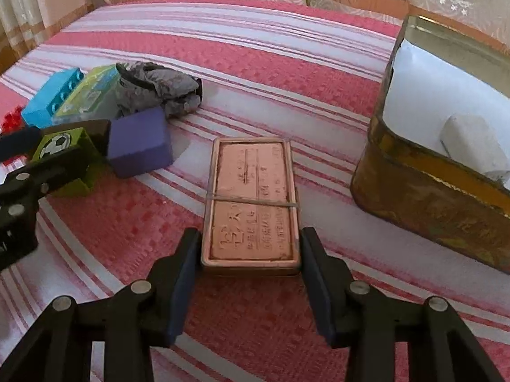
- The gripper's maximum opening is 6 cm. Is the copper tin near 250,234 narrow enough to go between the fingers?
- Yep
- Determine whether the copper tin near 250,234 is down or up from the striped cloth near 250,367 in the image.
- Up
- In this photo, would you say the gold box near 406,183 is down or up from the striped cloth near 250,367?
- Up
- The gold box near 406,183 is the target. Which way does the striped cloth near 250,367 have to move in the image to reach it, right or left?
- Right
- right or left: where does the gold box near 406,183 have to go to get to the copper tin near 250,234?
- Left
